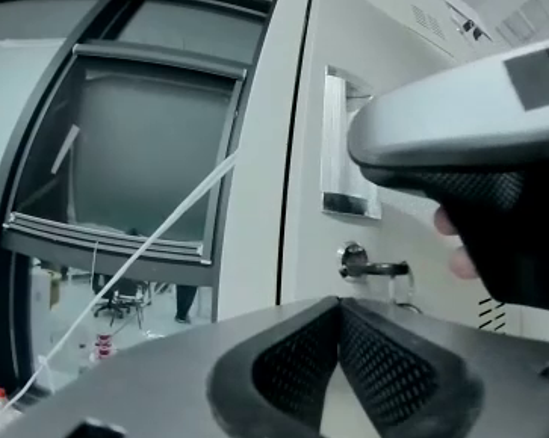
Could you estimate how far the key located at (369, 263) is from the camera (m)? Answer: 0.148 m
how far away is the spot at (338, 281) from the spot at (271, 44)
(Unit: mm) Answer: 200 mm
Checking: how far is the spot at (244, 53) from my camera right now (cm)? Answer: 114.9 cm
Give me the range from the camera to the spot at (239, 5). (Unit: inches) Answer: 43.8 in
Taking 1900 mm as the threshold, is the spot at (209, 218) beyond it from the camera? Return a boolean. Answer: false
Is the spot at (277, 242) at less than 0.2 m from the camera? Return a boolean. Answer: true
